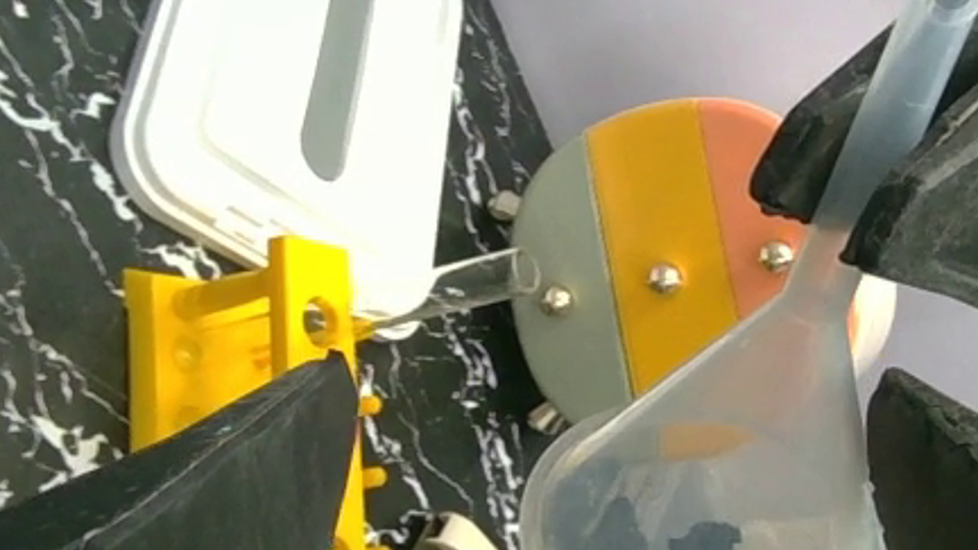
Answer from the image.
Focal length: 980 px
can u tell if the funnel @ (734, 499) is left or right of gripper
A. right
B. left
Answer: A.
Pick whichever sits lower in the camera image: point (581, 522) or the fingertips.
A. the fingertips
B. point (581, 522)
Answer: B.
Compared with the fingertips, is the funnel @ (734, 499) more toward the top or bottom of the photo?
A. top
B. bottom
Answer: B.
